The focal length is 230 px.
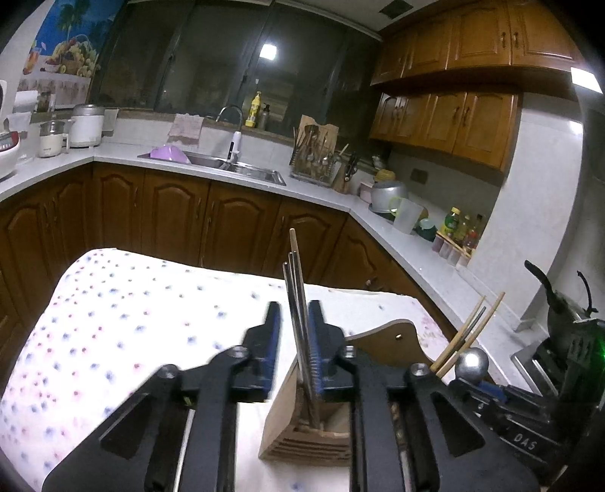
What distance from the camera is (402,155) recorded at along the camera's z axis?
159.6 cm

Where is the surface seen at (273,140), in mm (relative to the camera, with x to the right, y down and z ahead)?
(-118, -728, 1448)

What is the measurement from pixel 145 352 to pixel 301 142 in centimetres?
138.0

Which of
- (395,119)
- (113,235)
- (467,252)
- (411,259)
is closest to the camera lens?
(411,259)

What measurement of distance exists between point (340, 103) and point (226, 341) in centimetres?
180.1

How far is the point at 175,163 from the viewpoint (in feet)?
3.248

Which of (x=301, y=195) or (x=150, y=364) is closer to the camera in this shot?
(x=150, y=364)

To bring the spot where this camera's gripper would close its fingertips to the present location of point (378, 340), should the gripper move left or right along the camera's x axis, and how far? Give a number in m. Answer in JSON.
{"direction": "right", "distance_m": 0.069}

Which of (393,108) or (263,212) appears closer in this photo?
(263,212)

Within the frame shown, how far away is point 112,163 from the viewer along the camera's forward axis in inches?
33.88

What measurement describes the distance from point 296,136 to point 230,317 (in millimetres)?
1282

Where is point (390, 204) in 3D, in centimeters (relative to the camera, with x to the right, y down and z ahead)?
(52.3, -23.2, 114.5)

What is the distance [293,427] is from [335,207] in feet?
3.690

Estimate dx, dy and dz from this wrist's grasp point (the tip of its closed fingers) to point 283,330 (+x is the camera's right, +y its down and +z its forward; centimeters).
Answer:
(-1.2, 9.6, 22.7)

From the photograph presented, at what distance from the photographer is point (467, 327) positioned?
0.546 ft

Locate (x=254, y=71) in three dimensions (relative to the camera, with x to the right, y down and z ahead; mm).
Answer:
(-271, -1302, 1343)

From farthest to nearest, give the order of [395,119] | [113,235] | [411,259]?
1. [395,119]
2. [113,235]
3. [411,259]

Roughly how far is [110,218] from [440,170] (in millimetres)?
1975

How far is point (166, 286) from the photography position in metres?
0.357

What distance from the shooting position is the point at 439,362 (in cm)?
16.8

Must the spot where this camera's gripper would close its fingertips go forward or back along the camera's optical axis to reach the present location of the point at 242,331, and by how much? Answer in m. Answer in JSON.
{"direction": "forward", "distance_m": 0.201}

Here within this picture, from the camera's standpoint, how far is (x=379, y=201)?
47.04 inches

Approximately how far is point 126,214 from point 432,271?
1.411 metres

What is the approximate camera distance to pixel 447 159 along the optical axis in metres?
0.965

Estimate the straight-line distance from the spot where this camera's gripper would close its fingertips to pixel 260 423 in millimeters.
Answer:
186

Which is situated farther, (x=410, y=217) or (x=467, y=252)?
(x=410, y=217)

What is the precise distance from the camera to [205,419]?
5.0cm
